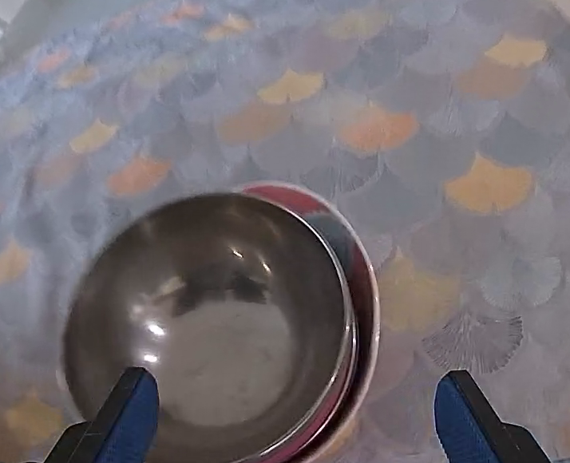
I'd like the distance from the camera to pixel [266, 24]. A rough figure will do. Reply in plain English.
Around 19 inches.

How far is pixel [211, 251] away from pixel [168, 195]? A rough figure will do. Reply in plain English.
Somewhere around 7 inches.

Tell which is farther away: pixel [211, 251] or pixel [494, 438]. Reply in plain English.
Pixel [211, 251] is farther.

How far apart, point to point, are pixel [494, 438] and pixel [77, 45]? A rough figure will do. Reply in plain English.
Somewhere around 26 inches.

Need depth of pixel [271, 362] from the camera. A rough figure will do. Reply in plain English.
Pixel [271, 362] sits about 8 inches away.

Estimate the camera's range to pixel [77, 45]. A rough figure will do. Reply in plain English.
Maybe 23 inches.

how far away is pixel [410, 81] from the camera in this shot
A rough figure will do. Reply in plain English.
Approximately 14 inches.

